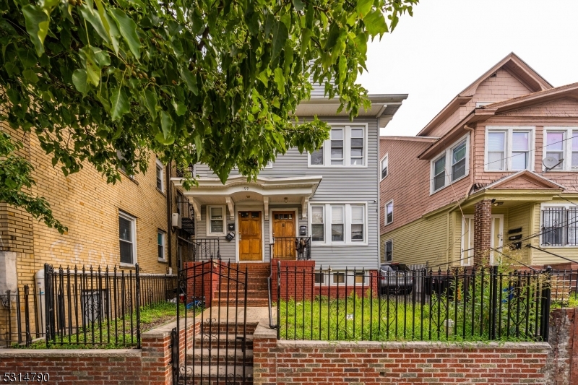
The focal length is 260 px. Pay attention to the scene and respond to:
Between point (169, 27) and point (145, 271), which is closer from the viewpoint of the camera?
point (169, 27)

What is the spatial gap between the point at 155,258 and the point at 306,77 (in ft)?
29.9

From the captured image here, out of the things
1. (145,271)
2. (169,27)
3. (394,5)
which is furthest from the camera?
(145,271)

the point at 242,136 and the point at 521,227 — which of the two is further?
the point at 521,227

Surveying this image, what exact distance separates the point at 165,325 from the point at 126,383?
86 centimetres

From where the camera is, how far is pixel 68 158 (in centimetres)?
374

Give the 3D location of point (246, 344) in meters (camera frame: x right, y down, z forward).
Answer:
(-0.74, 2.64, 4.55)

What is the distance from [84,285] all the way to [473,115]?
12.2m

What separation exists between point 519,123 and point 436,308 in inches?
354

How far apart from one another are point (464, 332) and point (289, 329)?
272cm

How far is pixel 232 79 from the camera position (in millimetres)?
2357

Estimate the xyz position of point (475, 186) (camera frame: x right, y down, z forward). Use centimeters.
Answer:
(697, -22, 977)

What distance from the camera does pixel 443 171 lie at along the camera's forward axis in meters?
11.9

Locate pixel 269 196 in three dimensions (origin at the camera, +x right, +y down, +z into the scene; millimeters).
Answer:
(-647, 122, 8852)

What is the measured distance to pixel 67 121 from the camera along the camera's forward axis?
2770 millimetres

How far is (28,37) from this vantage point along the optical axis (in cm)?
200

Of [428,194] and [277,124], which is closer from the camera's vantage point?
[277,124]

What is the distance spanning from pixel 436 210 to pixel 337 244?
17.2ft

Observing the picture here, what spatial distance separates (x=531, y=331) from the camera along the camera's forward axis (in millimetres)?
3971

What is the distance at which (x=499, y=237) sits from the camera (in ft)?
35.1

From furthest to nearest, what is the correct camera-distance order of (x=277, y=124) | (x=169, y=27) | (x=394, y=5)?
(x=277, y=124) → (x=394, y=5) → (x=169, y=27)

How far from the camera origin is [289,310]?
5.86m

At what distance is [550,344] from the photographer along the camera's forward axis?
3.92 meters
